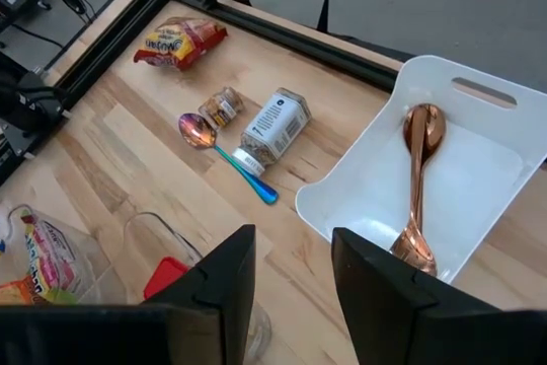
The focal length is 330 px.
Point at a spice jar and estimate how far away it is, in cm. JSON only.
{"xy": [275, 124], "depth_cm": 39.1}
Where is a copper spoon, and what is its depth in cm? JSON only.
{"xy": [417, 193], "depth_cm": 32.0}
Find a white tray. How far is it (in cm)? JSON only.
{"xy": [508, 173], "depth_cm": 31.2}
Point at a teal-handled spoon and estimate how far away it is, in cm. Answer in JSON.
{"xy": [260, 187], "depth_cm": 40.9}
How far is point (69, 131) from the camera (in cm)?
62.2
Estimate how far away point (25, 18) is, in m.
3.248
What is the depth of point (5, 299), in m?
0.387
